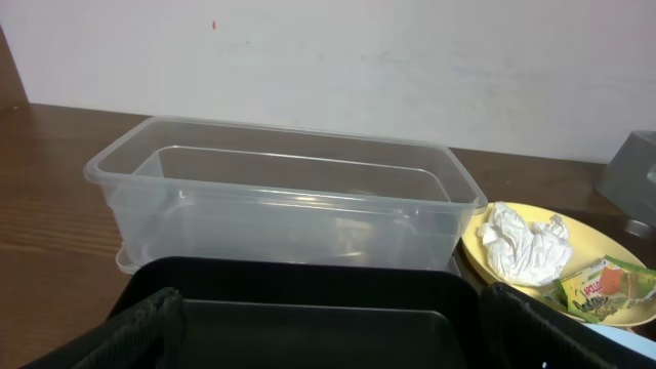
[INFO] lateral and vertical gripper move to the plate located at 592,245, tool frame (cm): right: 30.0; down: 15.5
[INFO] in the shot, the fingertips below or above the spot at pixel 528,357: above
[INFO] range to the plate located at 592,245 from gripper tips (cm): 41.3
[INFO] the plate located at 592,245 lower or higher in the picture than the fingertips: higher
